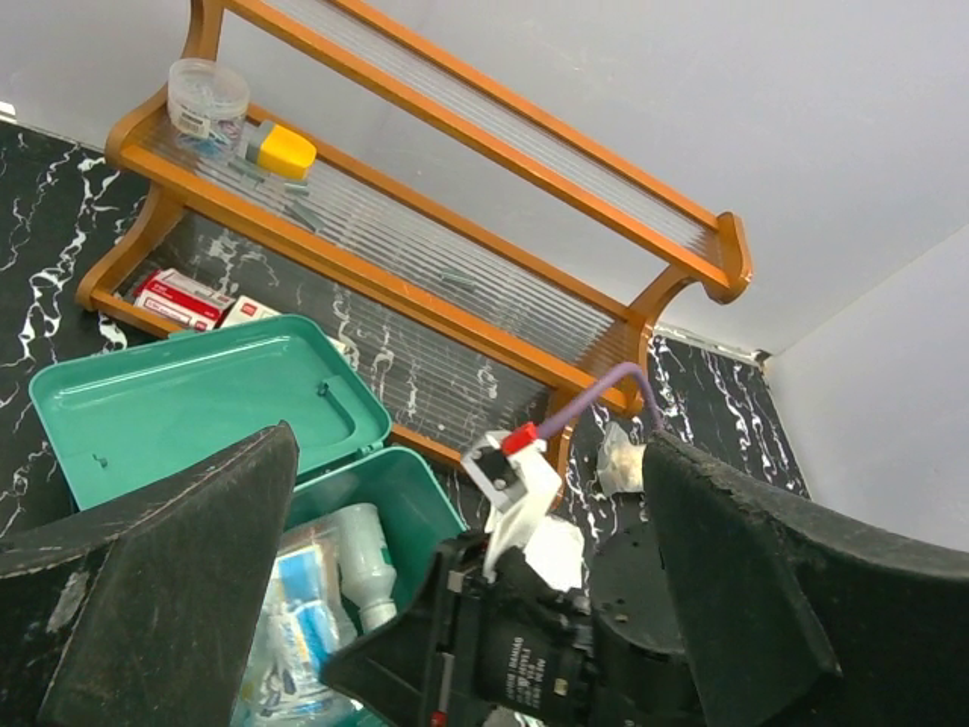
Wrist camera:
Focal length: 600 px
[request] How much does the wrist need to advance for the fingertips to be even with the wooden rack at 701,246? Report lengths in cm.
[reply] Looks like 33.2 centimetres.
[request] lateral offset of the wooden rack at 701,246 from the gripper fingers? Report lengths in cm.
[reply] Something like 19.7 centimetres right.
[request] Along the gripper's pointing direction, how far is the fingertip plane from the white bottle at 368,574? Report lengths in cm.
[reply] Around 9.4 centimetres forward.
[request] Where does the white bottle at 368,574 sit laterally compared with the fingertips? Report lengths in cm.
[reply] Best guess: 8.2 centimetres left.
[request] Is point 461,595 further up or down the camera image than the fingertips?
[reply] In the camera image, point 461,595 appears further down.
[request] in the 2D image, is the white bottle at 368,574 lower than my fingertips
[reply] Yes.
